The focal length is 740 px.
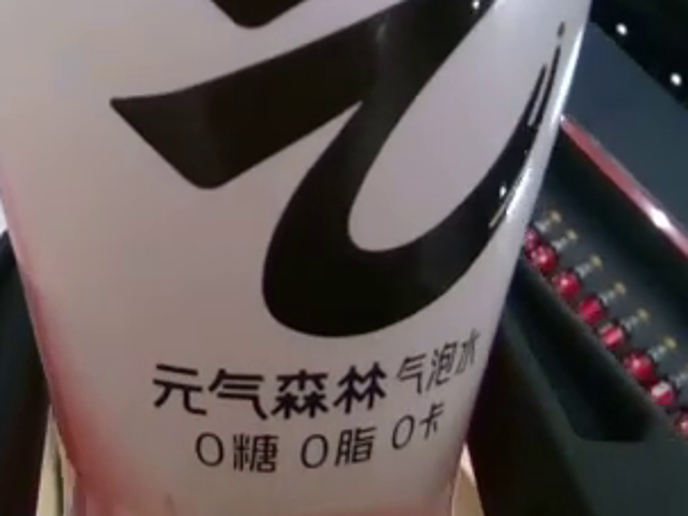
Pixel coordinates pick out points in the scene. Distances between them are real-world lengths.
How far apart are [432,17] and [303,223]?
20mm

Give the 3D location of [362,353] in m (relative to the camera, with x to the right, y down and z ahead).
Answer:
(0.001, 0.009, 0.076)

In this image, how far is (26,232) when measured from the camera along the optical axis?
0.070m

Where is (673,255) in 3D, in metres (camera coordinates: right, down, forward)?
(0.860, -0.006, 2.212)

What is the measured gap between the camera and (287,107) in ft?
0.198

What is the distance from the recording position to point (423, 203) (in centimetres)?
6.9

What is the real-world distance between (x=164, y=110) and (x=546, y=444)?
5.4cm

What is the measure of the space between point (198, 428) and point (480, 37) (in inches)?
1.81

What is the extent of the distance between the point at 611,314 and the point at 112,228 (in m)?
2.272

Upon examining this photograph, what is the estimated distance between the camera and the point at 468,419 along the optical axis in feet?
0.315

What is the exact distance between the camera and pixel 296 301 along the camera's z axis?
7.0cm

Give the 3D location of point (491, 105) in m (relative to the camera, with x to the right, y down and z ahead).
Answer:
(0.012, -0.013, 0.067)

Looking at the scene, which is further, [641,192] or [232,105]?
[641,192]

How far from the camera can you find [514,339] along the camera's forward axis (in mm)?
97

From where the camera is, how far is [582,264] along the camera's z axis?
2.280m

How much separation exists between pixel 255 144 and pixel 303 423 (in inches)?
1.24

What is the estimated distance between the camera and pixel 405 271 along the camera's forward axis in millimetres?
72

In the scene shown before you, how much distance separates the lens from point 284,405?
7.6 centimetres
